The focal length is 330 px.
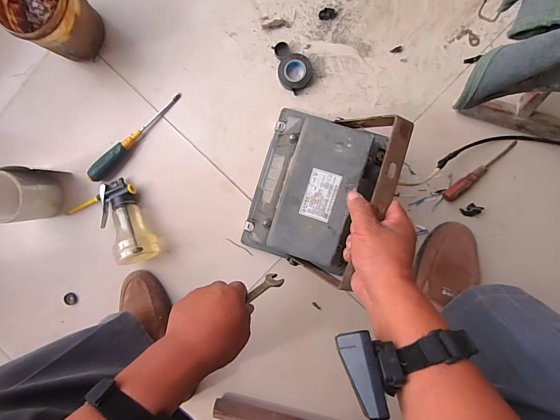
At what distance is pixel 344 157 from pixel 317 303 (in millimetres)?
304

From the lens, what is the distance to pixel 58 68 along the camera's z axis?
1.926ft

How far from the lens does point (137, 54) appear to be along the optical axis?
0.596 m

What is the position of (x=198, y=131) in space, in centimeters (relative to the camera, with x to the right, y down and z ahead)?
(-15.4, -14.6, 61.2)

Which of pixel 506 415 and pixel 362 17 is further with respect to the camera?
pixel 362 17

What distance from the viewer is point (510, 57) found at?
1.160 feet

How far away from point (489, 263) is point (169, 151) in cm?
60.2

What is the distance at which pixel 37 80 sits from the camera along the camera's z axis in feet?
1.937

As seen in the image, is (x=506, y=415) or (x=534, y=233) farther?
(x=534, y=233)

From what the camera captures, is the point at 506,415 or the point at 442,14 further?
the point at 442,14

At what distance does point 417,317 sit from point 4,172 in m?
0.635

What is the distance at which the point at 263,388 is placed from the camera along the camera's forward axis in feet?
2.094

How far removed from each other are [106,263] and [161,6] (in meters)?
0.489

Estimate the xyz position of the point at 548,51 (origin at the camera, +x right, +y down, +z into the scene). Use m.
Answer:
(0.251, -0.149, 0.336)

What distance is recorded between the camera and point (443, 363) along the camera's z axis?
0.287m

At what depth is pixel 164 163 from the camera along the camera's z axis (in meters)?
0.619

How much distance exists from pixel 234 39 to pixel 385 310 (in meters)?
0.513

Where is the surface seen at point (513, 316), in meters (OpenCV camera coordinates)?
(0.286, 0.132, 0.435)

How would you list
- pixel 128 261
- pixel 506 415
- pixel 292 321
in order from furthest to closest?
pixel 292 321 > pixel 128 261 > pixel 506 415

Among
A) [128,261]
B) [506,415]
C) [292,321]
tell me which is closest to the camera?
[506,415]

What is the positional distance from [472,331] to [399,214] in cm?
20.1

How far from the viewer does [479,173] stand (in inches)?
22.88

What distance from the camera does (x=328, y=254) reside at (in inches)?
17.72
